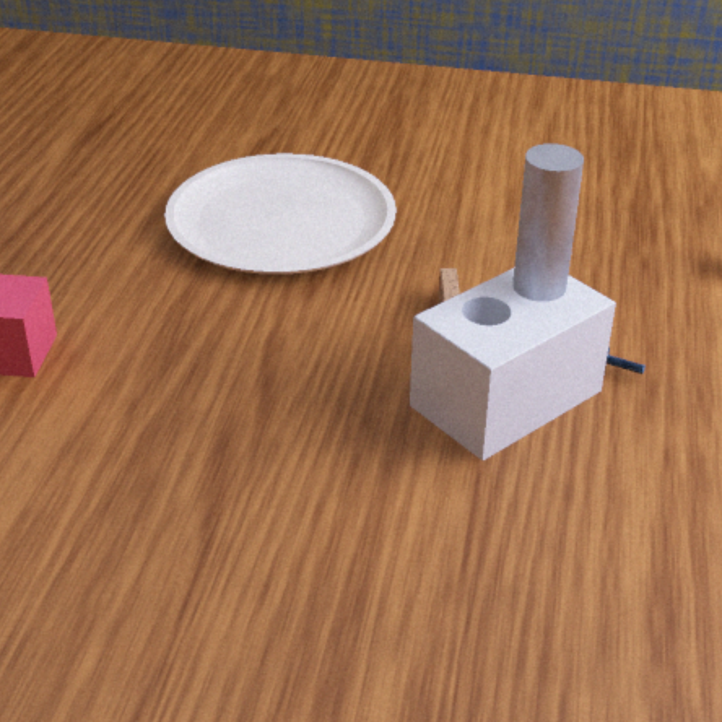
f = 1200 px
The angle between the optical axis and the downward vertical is 52°.
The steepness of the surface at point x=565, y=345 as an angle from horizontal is 90°.
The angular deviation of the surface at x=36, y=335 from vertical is 0°.
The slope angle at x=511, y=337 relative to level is 0°.
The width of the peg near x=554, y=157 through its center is 2.5 cm.
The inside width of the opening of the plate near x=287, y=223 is 12.3 cm.
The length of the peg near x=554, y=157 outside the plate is 6.7 cm.
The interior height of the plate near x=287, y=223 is 0.7 cm.
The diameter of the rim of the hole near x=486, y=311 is 2.2 cm.
